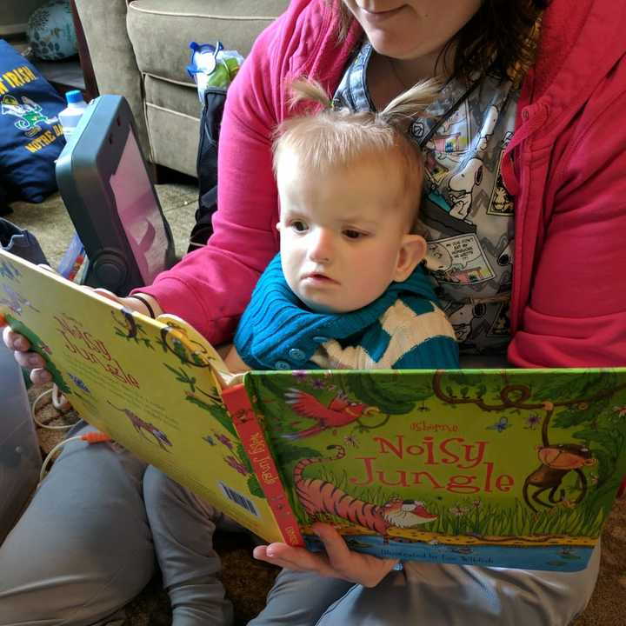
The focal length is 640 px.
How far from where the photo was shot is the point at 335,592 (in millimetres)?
826

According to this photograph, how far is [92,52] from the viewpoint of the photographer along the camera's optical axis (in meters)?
2.04

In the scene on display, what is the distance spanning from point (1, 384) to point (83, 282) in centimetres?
25

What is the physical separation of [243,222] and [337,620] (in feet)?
1.80

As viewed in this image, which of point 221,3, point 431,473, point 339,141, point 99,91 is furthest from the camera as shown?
point 99,91

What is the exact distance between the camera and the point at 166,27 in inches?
69.0

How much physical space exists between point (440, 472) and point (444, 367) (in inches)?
7.9

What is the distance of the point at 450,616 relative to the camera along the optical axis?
0.71 meters

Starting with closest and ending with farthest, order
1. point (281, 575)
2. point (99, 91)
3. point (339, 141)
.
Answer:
point (339, 141), point (281, 575), point (99, 91)

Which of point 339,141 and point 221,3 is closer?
point 339,141

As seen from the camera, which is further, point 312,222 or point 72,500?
point 72,500

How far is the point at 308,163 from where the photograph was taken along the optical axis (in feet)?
2.35

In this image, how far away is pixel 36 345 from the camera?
80cm

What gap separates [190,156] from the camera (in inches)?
76.5

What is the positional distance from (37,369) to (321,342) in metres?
0.39

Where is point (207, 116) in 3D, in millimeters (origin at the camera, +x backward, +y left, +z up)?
(-1348, 224, 417)

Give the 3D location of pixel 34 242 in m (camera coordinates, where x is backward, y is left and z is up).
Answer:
(-1.20, 0.53, 0.13)

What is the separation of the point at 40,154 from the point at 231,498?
1.78 meters

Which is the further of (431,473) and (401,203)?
(401,203)

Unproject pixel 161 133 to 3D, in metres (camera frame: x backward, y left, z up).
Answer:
(-1.99, 0.47, 0.56)

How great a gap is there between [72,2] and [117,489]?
185 cm

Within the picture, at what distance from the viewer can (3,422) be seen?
1.04 m

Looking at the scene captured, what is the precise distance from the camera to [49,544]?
87cm
